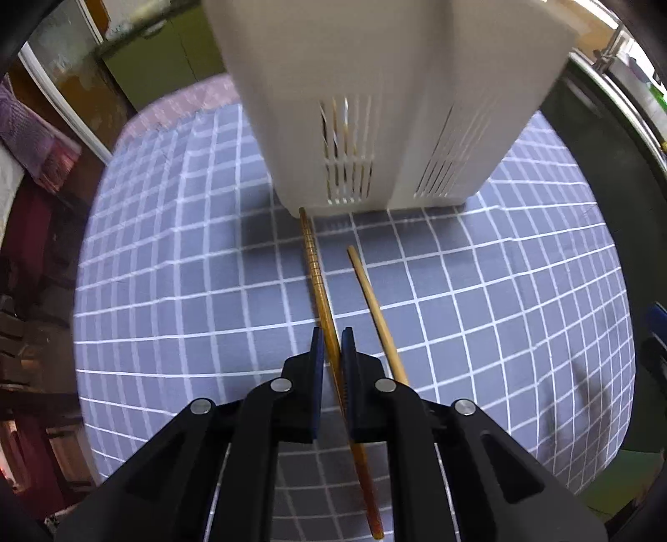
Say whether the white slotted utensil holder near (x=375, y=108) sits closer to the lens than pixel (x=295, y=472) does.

yes

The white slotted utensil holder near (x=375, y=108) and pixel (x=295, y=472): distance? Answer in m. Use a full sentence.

The actual distance between the white slotted utensil holder near (x=375, y=108) and pixel (x=295, y=472) is close to 0.20 m.

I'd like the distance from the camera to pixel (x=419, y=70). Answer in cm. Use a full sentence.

Measured from the camera, pixel (x=419, y=70) is 6 cm away.

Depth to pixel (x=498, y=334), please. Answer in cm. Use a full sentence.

From the lens, pixel (x=498, y=334) is about 14 cm away.

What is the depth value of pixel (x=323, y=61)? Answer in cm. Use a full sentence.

The distance between the lens and pixel (x=323, y=61) is 6 cm.

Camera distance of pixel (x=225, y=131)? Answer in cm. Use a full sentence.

The depth of pixel (x=225, y=131) is 21 cm.

